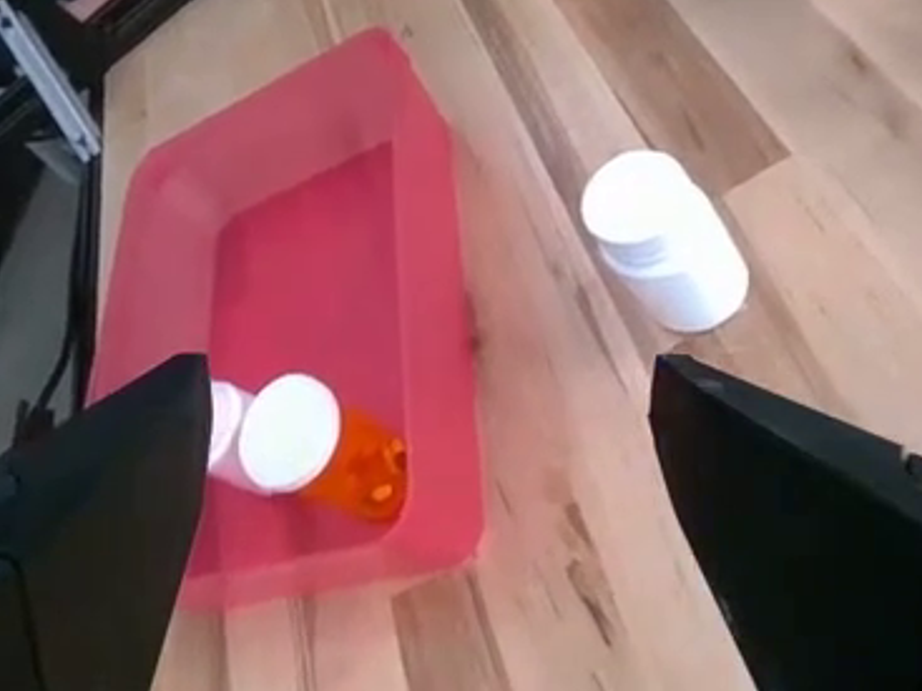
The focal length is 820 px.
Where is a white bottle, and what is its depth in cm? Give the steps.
Pixel: (649, 217)
Endpoints: (623, 278), (711, 203)
Span in pixels = sqrt((711 - 623)^2 + (278 - 203)^2) = 116 px
Actual span ≈ 3.8 cm
Depth = focal length * actual span / span in pixels = 820 * 3.8 / 116 = 26.9 cm
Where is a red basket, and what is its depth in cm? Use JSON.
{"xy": [287, 270], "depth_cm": 46.4}
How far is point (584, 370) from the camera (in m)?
0.328
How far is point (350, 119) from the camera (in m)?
0.451
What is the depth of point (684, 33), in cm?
37.8
